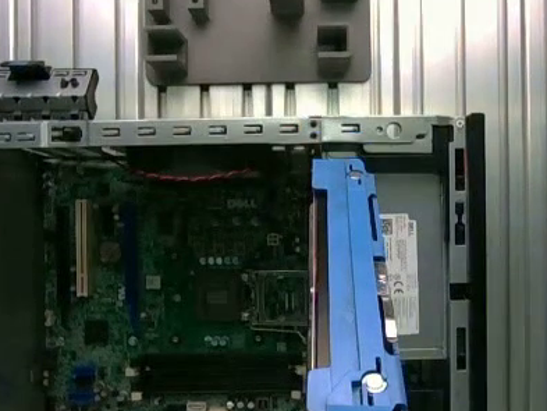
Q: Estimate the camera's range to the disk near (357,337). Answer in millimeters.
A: 151 millimeters
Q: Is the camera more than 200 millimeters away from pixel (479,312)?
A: yes
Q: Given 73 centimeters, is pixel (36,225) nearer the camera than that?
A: yes
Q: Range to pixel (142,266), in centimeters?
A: 50.7 centimeters
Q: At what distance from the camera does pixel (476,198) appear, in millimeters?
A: 333 millimeters
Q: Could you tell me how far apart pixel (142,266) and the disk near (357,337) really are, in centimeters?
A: 38.3 centimeters
